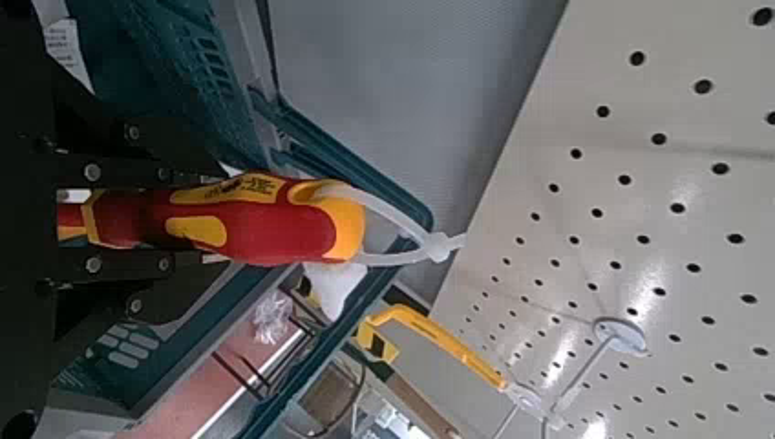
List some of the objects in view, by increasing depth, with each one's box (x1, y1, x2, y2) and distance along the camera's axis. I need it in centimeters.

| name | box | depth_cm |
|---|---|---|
| white pegboard | [433, 0, 775, 439] | 21.1 |
| white pegboard hook | [550, 316, 649, 413] | 28.1 |

